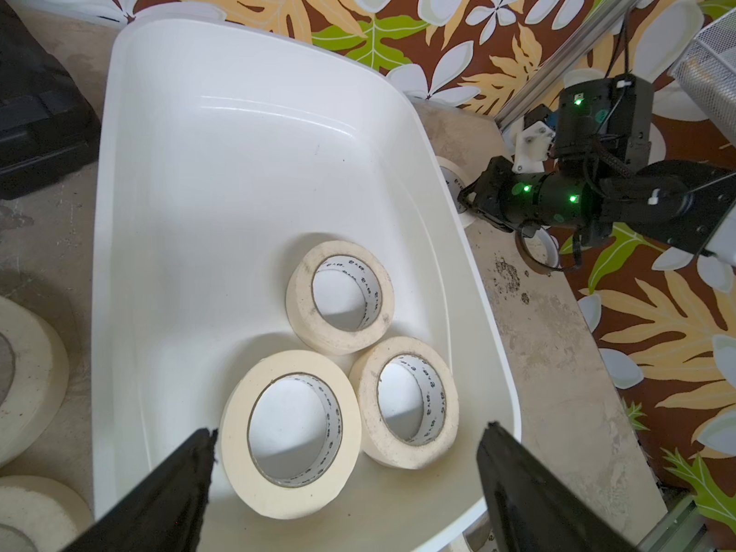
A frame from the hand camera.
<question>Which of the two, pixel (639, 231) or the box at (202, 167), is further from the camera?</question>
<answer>The box at (202, 167)</answer>
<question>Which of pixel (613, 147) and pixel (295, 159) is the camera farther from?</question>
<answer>Pixel (295, 159)</answer>
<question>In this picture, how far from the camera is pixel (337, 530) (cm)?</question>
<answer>Approximately 24.8 cm</answer>
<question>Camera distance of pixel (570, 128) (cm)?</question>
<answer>Approximately 30.2 cm</answer>
